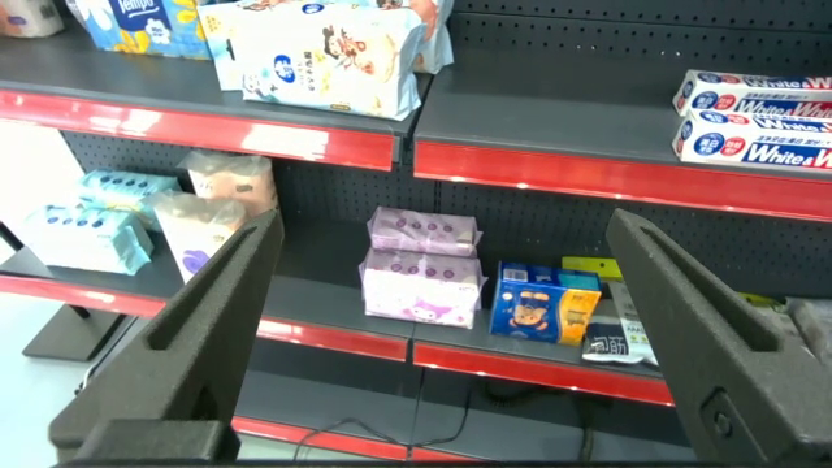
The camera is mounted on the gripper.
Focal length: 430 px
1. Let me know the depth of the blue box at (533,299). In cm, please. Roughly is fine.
69
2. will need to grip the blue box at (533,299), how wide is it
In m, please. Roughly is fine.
0.16
